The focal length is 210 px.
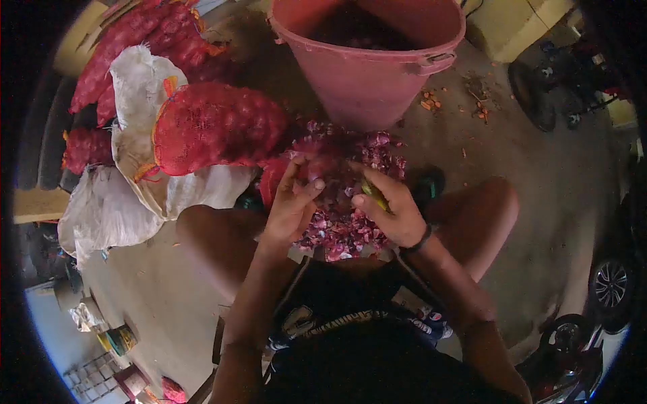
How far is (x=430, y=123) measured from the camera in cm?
80.0

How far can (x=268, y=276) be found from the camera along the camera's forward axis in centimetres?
31.5

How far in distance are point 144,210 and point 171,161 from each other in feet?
2.55

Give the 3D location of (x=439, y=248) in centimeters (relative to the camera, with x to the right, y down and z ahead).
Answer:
(16.1, 6.1, 27.7)

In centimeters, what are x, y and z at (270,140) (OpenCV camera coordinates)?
(-19.2, -21.3, 60.8)

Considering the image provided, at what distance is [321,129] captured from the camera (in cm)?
81.8

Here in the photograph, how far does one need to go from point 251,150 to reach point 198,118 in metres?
0.21

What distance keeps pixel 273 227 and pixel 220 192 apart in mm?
525

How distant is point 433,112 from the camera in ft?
2.62

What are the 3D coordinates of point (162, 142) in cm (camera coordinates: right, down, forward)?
(-38.9, -15.0, 34.0)

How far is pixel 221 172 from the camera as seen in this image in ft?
2.17

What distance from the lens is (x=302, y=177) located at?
1.043ft

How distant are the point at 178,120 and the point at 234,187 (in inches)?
17.17

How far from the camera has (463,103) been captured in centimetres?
79.6

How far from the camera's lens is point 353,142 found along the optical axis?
74.2 cm

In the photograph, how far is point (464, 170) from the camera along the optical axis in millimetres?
787

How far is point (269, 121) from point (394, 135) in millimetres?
508
